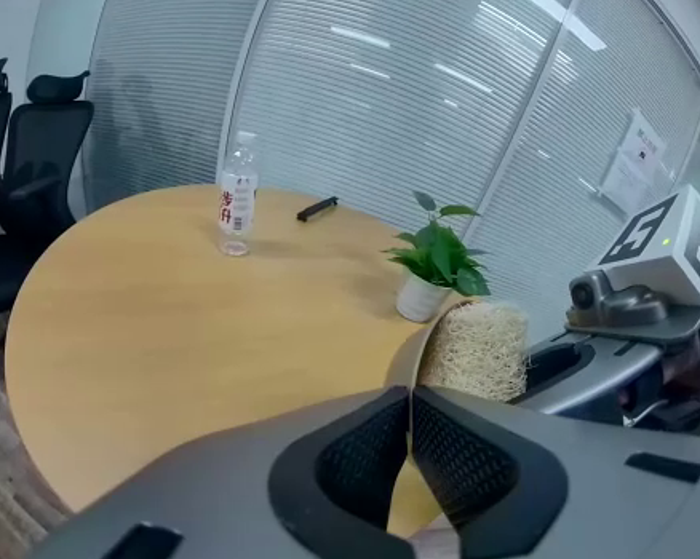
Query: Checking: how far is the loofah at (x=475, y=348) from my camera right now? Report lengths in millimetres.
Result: 102 millimetres
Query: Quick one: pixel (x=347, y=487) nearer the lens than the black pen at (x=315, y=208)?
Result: yes
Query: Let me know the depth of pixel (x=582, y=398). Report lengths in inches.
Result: 2.4 inches
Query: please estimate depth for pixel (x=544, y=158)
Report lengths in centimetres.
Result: 71.6 centimetres
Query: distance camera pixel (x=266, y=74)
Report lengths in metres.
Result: 0.768 metres
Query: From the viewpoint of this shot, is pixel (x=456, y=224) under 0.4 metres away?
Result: no
